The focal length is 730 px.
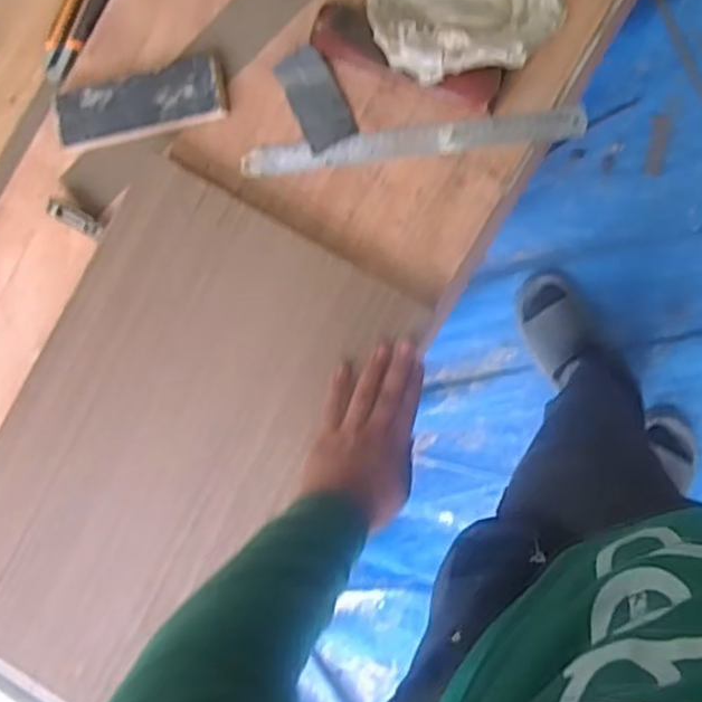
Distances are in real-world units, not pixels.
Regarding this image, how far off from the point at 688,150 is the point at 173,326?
3.017ft

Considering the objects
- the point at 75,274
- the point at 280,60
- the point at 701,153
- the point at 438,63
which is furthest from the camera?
the point at 701,153

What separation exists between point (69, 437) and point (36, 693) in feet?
0.85

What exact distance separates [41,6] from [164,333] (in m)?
0.38

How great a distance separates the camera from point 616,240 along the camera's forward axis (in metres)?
1.19

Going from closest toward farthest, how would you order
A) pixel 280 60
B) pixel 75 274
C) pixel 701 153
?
pixel 280 60, pixel 75 274, pixel 701 153

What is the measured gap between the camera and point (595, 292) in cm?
120.3

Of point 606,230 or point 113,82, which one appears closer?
point 113,82

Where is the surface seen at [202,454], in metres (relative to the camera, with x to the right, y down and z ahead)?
(-0.137, 0.093, 0.756)

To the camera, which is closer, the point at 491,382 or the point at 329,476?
the point at 329,476

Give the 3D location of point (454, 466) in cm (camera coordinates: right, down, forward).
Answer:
(19.1, 20.0, 133.9)

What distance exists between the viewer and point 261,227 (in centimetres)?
71.1

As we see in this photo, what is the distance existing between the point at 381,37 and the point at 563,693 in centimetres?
53.9

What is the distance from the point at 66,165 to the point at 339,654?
1.02 meters

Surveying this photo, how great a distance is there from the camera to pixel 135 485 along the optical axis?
778 mm

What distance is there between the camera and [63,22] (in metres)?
0.77

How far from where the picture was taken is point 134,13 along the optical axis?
753mm

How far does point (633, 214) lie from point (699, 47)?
317mm

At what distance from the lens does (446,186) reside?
0.68 metres

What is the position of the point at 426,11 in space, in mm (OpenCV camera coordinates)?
(70, -319, 645)

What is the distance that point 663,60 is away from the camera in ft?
3.84

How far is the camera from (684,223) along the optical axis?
1.17 metres
